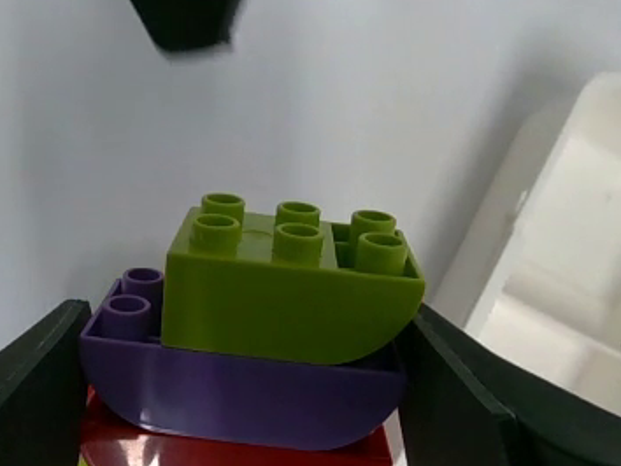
> Quick one: depth of pixel (397, 260) in mm? Number only.
128
> Estimate depth: pixel (544, 100). In mm, please. Number only.
342
> From the camera's point of view, which is nearer: pixel (565, 358) or pixel (13, 90)?
pixel (13, 90)
> farther from camera: pixel (569, 58) than pixel (499, 454)? Answer yes or no.
yes
> Depth reading at pixel (314, 319) in mm? Number only.
126
> what is distance between pixel (13, 90) and pixel (544, 100)
In mm, please. Number only.
250
> How far apart, point to point, are pixel (397, 260) and pixel (565, 358) in mm? Number only.
250
